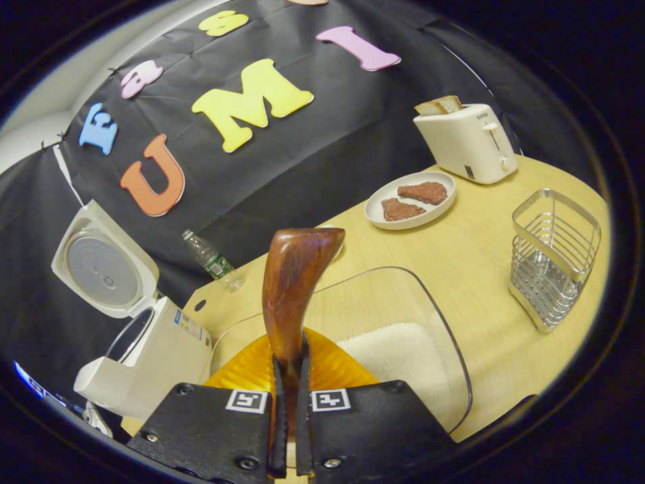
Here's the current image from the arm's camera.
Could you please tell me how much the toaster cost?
I'm sorry, but I can't tell the toaster's price from a photo.
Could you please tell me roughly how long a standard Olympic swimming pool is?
A standard Olympic swimming pool is 50 metres long.
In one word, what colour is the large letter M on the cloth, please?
Yellow
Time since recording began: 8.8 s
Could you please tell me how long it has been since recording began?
8.8 seconds
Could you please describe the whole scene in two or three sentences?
A gripper holds a brown wooden utensil over a light wooden table set with kitchen items, including a toaster, a plate of food, a wire basket, a bottle and an open white appliance. Behind the table hangs a dark cloth decorated with colourful letters.
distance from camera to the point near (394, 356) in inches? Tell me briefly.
About 7.0 inches.
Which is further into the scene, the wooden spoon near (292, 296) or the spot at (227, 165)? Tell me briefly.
The spot at (227, 165) is further away.
